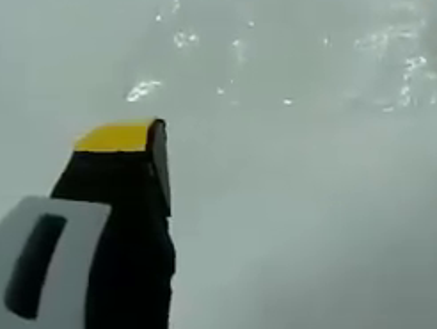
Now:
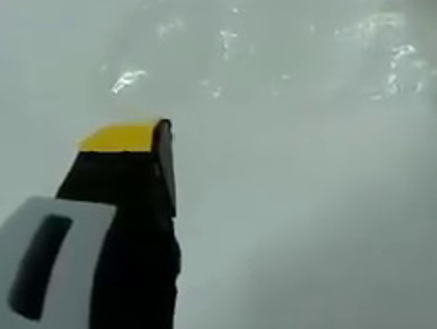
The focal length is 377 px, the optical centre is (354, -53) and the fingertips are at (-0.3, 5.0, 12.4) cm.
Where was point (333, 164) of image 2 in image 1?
[344, 174]
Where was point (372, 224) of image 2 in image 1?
[381, 234]
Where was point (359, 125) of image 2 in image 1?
[372, 136]
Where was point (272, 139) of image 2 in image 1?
[283, 149]
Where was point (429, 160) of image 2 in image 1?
out of view
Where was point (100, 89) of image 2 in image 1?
[110, 97]
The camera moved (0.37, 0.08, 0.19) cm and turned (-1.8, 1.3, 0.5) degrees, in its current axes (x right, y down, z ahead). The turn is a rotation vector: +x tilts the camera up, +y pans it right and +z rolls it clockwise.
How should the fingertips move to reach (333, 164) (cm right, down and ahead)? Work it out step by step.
Match in image 1: (344, 174)
Lens distortion: too large to triangulate
Estimated depth: about 17.5 cm
Right of the camera: about -1.1 cm
Down from the camera: about 11.4 cm
Offset = (right, down, depth) - fingertips = (-1.1, 11.4, 17.5) - (-0.3, 5.0, 12.4) = (-0.8, 6.4, 5.1) cm
If I closed now, would that point be between the fingertips? no
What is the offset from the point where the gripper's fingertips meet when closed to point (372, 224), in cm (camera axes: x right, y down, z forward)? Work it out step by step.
Match in image 1: (381, 234)
Lens distortion: too large to triangulate
Estimated depth: about 14.2 cm
Right of the camera: about 0.8 cm
Down from the camera: about 13.0 cm
Offset = (right, down, depth) - fingertips = (0.8, 13.0, 14.2) - (-0.3, 5.0, 12.4) = (1.1, 8.0, 1.8) cm
If I closed now, would that point be between the fingertips? no
